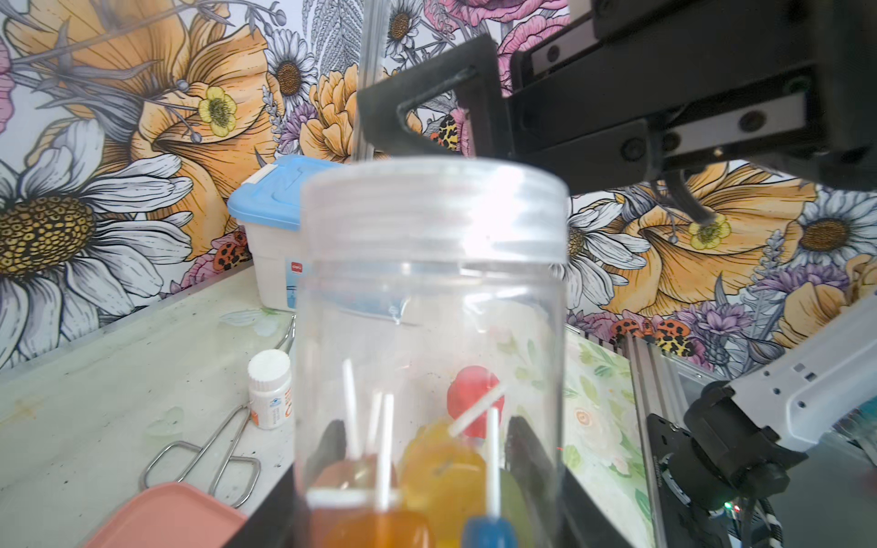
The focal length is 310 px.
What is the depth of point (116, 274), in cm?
44.3
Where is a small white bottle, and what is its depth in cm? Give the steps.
Pixel: (269, 370)
Edge pixels: (268, 350), (271, 429)
Apparent span = √((271 − 268)² + (429 − 350)²) = 79 px
True span ≈ 9.1 cm
Depth = focal length × true span ÷ apparent span = 310 × 9.1 ÷ 79 = 35.7 cm
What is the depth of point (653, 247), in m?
0.608
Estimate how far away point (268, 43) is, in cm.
51.0
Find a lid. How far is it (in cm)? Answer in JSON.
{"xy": [263, 202], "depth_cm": 42.1}
